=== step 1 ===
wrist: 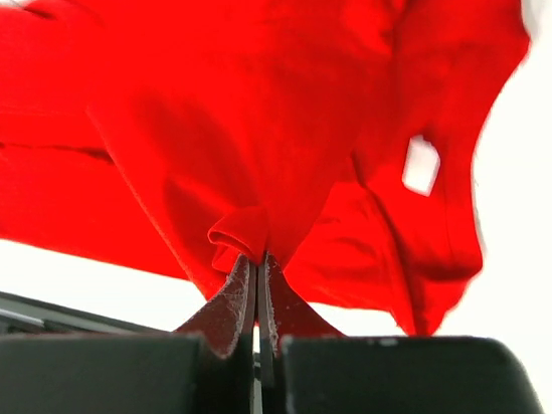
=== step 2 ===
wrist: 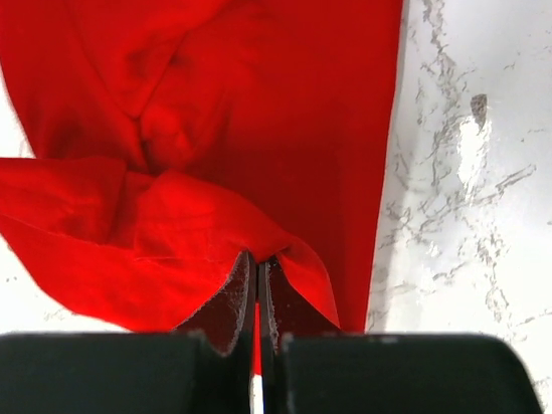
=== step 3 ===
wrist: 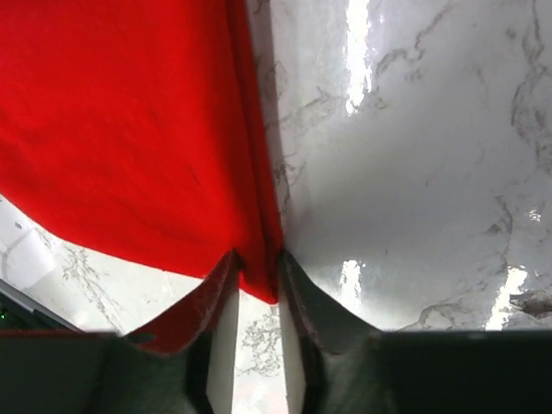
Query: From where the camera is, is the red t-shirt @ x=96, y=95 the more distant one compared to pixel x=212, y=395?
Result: Yes.
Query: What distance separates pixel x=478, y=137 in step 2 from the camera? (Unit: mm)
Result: 193
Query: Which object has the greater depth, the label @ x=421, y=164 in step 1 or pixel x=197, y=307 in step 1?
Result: pixel x=197, y=307 in step 1
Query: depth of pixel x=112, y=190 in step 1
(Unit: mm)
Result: 346
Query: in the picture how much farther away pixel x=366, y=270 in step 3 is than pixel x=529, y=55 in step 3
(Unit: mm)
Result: 56
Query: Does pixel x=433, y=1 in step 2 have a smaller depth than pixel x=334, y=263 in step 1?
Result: Yes.
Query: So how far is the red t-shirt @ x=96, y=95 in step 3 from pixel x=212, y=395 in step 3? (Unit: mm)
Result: 119
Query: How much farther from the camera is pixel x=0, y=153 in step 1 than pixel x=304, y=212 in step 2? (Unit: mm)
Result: 160
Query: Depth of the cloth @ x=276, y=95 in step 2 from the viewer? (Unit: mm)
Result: 210
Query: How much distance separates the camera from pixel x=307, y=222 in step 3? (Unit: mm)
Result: 134
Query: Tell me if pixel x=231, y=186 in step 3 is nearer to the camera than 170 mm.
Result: Yes.
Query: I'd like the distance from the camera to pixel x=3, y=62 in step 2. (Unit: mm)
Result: 243
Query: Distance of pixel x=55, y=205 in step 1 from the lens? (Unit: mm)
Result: 387
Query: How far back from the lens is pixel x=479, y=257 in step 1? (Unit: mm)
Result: 243
